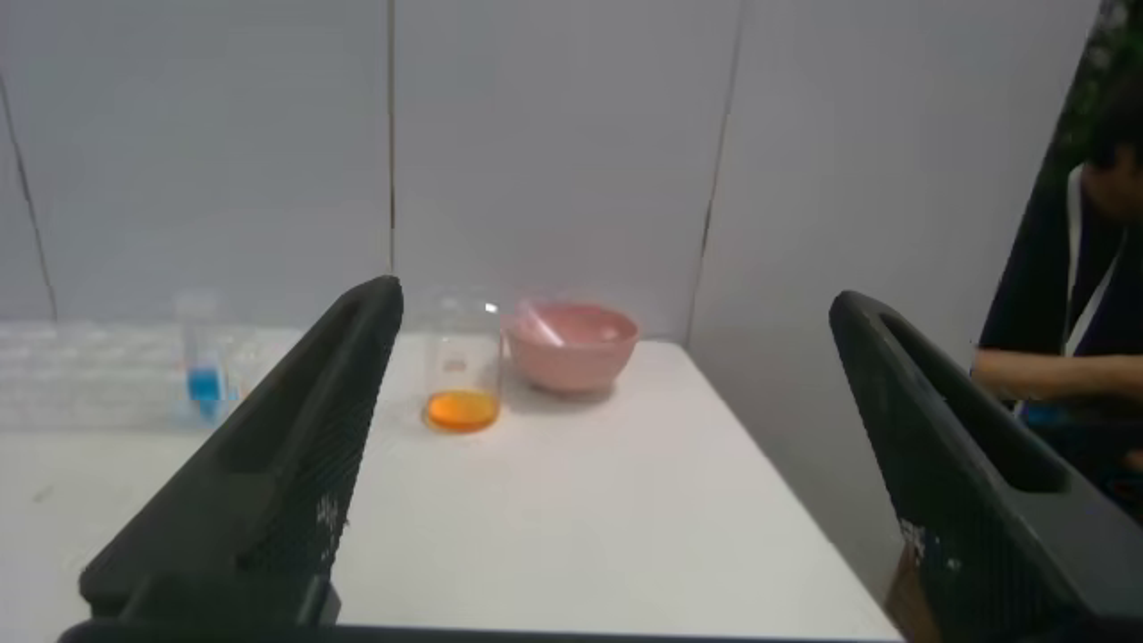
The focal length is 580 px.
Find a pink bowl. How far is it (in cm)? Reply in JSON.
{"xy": [590, 358], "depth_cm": 57.8}
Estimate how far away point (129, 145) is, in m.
0.647
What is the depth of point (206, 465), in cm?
7.5
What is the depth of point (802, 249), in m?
0.771
